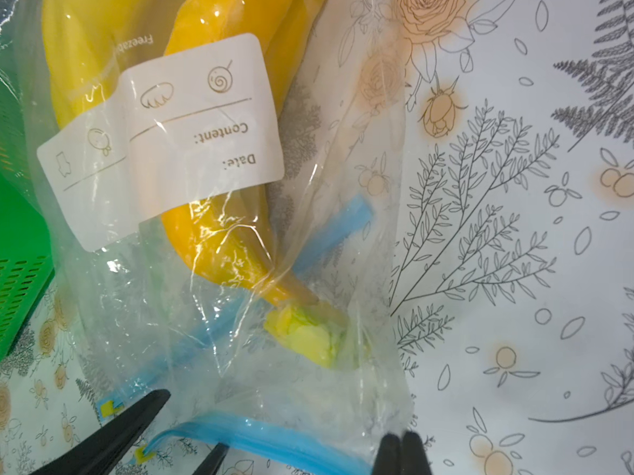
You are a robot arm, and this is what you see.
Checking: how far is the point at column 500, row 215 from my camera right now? Roughly 14 centimeters.
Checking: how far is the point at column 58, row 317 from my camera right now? Roughly 37 centimeters.
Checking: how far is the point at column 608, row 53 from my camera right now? Roughly 12 centimeters.
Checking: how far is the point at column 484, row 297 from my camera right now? Roughly 14 centimeters.
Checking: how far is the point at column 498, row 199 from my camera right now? Roughly 14 centimeters.
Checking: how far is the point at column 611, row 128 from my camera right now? Roughly 12 centimeters.
